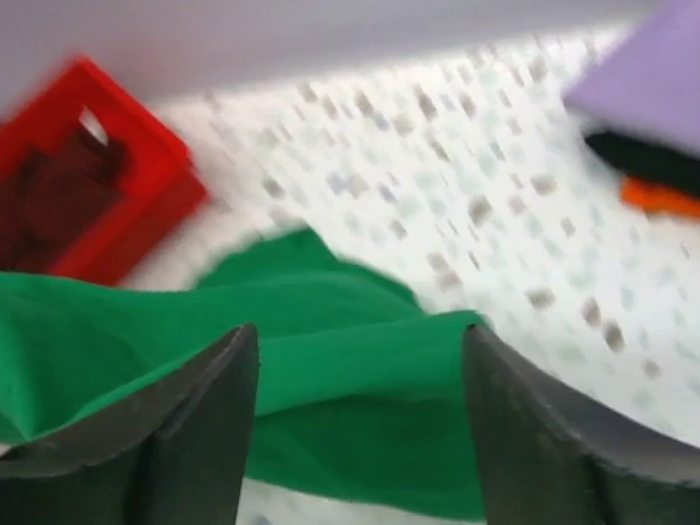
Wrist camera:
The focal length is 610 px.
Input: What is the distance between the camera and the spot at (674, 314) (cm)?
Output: Roughly 42.7 cm.
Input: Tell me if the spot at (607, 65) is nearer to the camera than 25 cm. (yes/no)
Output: no
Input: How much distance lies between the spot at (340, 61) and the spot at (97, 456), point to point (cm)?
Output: roughly 65.3 cm
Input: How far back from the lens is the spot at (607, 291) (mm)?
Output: Around 452 mm.
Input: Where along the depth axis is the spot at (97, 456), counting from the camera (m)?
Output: It's roughly 0.070 m from the lens.
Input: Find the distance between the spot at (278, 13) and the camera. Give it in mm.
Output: Looks like 654 mm.
